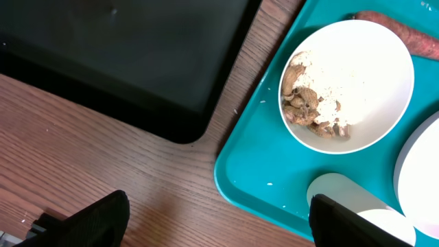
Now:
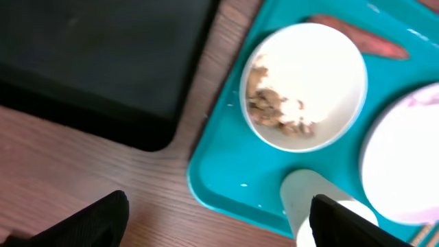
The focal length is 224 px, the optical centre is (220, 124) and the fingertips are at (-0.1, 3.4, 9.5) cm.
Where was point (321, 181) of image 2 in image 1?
[352, 186]
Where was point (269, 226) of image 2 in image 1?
[292, 228]
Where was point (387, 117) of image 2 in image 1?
[433, 125]
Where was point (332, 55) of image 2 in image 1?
[377, 54]
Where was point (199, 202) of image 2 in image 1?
[224, 197]
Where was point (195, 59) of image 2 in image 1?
[231, 55]
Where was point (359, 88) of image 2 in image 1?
[406, 92]
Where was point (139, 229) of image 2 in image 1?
[161, 219]
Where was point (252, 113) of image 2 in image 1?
[285, 111]
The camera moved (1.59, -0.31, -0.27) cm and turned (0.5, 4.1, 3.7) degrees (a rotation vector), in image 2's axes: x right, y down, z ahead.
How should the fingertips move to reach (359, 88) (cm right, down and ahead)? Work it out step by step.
Same point in image 1: (406, 92)
Lens distortion: small
Corrected for the turn = (406, 92) rotated by (-0.5, -4.1, -3.7) degrees = (378, 85)
Disparity in x = 378 − 359 = 19 px
Pixels from centre = 378 − 220 = 158 px
Depth = (focal length × move right − pixels from centre × move ahead) / disparity = (224 × 1.59 − 158 × (-0.27)) / 19 = (356.16 − (-42.66)) / 19 = 398.82 / 19 = 21.0 cm
Right of the camera ≈ 13.3 cm
Down from the camera ≈ -3.3 cm
Offset = (right, down, depth) − fingertips = (13.3, -3.3, 21.0) − (-0.1, 3.4, 9.5) = (13.4, -6.7, 11.5) cm
Between the fingers? no
